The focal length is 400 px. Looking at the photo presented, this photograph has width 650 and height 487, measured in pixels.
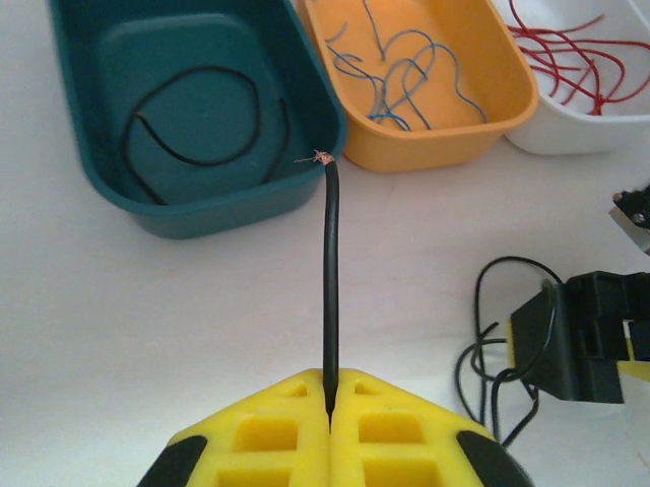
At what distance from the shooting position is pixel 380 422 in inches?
2.81

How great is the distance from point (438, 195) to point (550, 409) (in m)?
0.177

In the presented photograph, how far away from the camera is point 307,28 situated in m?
0.317

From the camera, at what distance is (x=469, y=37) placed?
0.369 metres

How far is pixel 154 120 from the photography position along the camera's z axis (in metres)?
0.316

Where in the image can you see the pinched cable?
(330, 275)

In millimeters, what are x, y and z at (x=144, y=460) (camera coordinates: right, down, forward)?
(-103, 123, 224)

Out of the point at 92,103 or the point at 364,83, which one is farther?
the point at 364,83

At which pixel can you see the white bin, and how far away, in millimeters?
(569, 137), 340 millimeters

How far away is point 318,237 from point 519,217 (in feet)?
0.574

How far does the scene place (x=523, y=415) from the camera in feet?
0.881

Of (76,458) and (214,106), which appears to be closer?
(76,458)

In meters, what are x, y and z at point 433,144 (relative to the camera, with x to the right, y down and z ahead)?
(0.077, -0.070, 0.284)

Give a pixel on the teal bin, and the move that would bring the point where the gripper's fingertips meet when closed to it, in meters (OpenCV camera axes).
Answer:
(204, 208), offset (-0.070, -0.054, 0.133)

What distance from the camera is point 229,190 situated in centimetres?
30.1

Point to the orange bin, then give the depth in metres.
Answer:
(437, 147), 0.292 metres

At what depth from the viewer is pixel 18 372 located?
232 millimetres

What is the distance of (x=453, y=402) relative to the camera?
0.870 ft

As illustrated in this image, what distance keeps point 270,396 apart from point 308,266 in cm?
21.2

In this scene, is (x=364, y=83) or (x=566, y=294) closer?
(x=566, y=294)

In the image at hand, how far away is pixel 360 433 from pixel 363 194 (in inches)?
10.41
